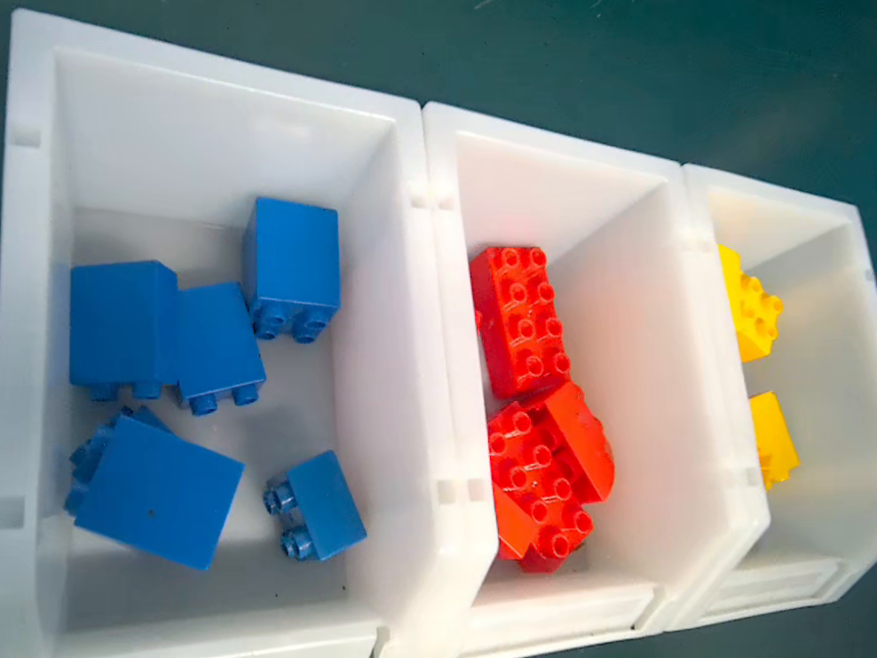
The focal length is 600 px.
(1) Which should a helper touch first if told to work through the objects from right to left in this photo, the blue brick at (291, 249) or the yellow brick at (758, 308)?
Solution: the yellow brick
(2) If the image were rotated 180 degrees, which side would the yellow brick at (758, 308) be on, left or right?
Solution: left
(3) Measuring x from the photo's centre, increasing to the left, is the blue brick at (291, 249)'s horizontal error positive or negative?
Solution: positive
